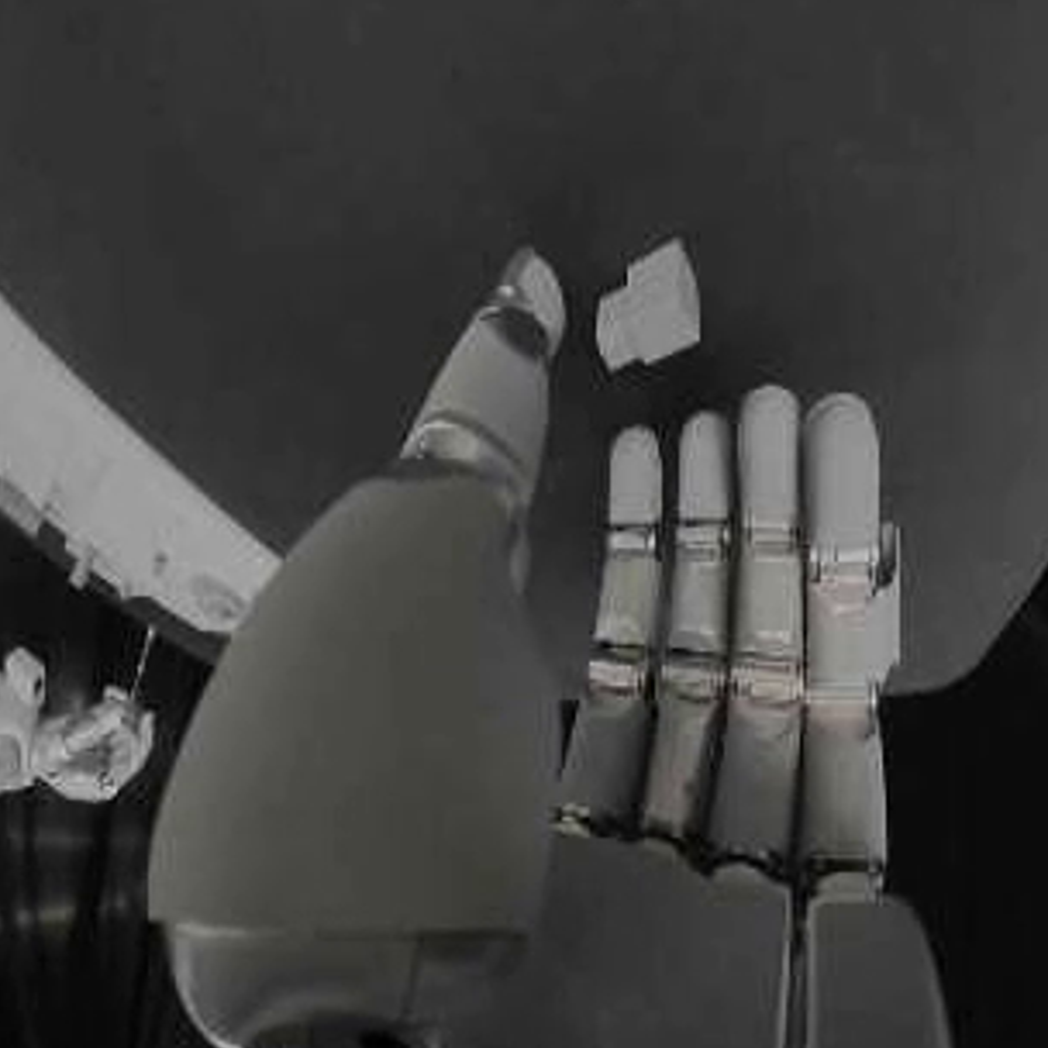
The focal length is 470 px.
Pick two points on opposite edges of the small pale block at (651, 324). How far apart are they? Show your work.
Real span ~ 2.4 cm
Opposite edges: (628, 270), (665, 355)
Span in pixels = sqrt((665 - 628)**2 + (355 - 270)**2) = 93 px
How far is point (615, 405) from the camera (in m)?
0.164
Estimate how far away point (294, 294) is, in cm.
14.6
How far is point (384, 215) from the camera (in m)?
0.122
